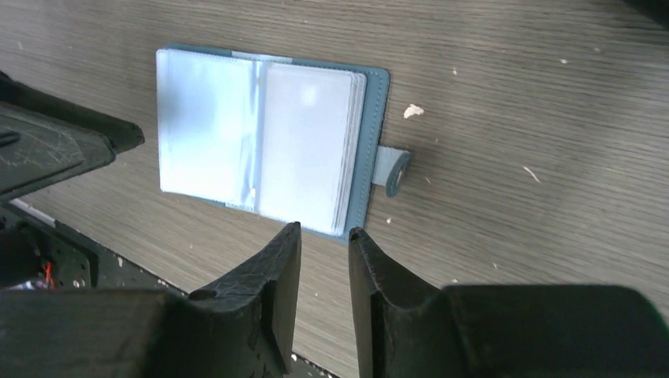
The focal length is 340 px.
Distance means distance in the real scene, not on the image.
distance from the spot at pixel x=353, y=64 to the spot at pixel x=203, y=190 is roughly thirteen centimetres
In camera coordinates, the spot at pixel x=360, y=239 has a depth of twelve centimetres.
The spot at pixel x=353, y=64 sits nineteen centimetres from the camera.
